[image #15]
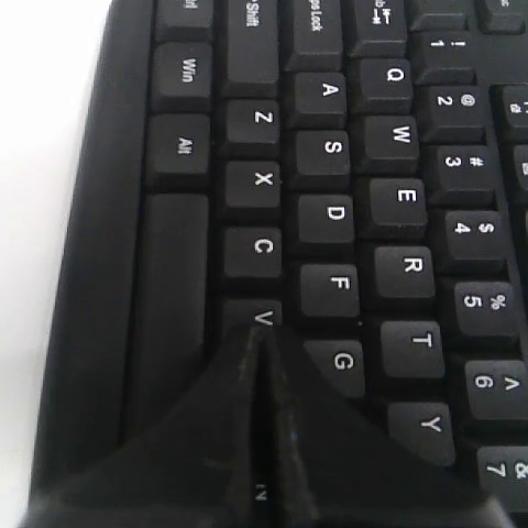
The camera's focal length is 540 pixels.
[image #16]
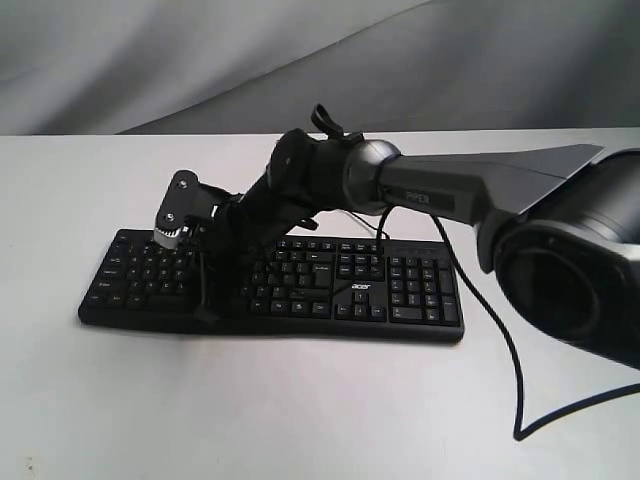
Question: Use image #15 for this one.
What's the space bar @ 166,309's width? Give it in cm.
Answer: About 1.7 cm.

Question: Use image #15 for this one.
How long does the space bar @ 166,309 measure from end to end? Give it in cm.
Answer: About 5.2 cm.

